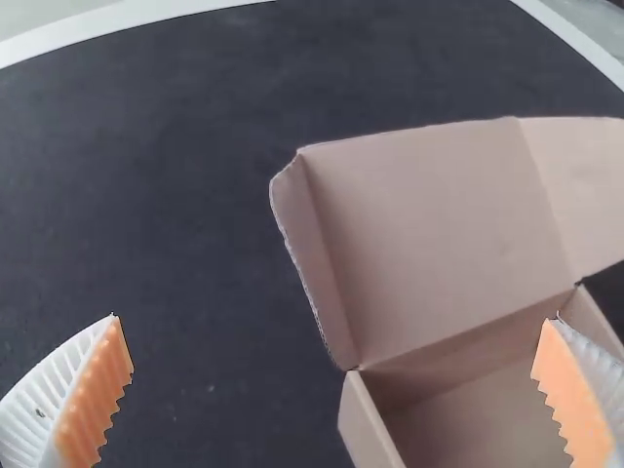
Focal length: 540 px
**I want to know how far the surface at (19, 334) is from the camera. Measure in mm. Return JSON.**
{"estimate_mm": 370}

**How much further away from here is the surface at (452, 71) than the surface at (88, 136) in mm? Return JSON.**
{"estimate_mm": 143}

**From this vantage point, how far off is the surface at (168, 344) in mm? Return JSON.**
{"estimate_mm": 384}

